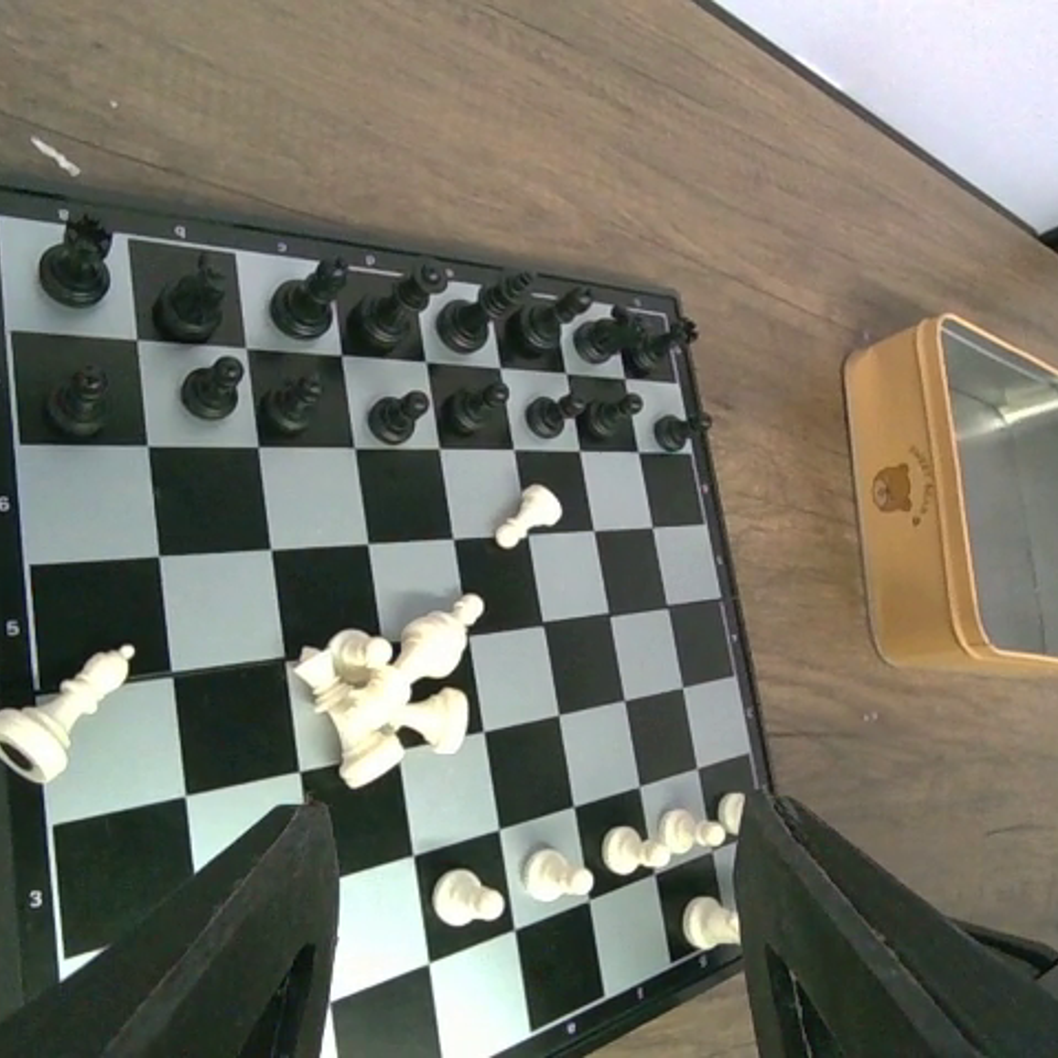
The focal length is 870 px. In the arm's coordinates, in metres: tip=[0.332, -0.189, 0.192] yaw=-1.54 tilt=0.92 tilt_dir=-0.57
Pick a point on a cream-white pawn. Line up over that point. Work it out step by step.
Cream-white pawn: pixel (463, 898)
Where the gripper would land: (163, 816)
Offset right in the picture ≈ 0.085 m
Offset up in the picture ≈ -0.026 m
Picture right, in the arm's axes = (cos(yaw), sin(yaw)) = (cos(-1.54), sin(-1.54)) = (0.031, -1.000)
Picture up, in the arm's axes = (-sin(yaw), cos(yaw)) = (1.000, 0.031)
Move = offset right × picture right + offset up × picture up = 0.085 × (0.031, -1.000) + (-0.026) × (1.000, 0.031) = (-0.023, -0.086) m
Target = tip + move = (0.332, -0.189) + (-0.023, -0.086) = (0.309, -0.275) m
Distance to move = √((-0.023)² + (-0.086)²) = 0.089 m
Lined up already (within 0.02 m)? 0.089 ≥ 0.02, so no
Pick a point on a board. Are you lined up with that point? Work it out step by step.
Board: pixel (212, 545)
Where the gripper would land: (163, 816)
Offset right in the picture ≈ 0.005 m
Offset up in the picture ≈ 0.074 m
Picture right, in the arm's axes = (cos(yaw), sin(yaw)) = (cos(-1.54), sin(-1.54)) = (0.031, -1.000)
Picture up, in the arm's axes = (-sin(yaw), cos(yaw)) = (1.000, 0.031)
Move = offset right × picture right + offset up × picture up = 0.005 × (0.031, -1.000) + 0.074 × (1.000, 0.031) = (0.074, -0.003) m
Target = tip + move = (0.332, -0.189) + (0.074, -0.003) = (0.406, -0.192) m
Distance to move = √(0.074² + (-0.003)²) = 0.074 m
Lined up (within 0.02 m)? 0.074 ≥ 0.02, so no
